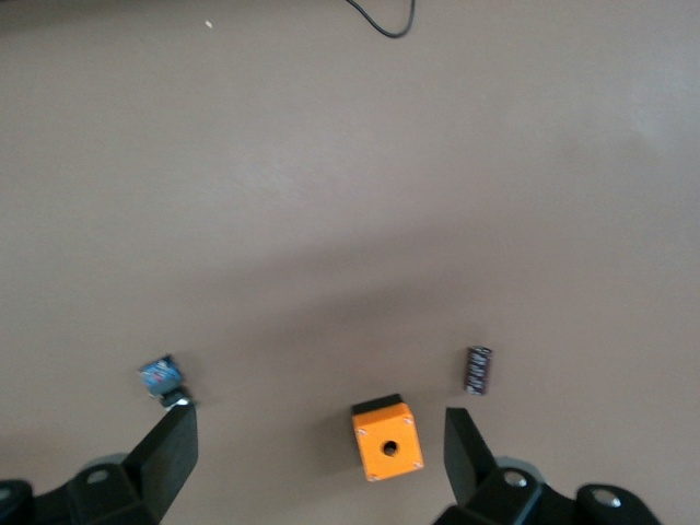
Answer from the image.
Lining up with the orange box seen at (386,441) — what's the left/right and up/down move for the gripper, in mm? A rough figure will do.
Roughly 57 millimetres right and 205 millimetres down.
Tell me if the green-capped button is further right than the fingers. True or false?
False.
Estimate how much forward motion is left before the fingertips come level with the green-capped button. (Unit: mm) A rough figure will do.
Close to 350 millimetres.
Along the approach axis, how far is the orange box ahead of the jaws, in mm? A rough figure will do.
Roughly 345 millimetres.
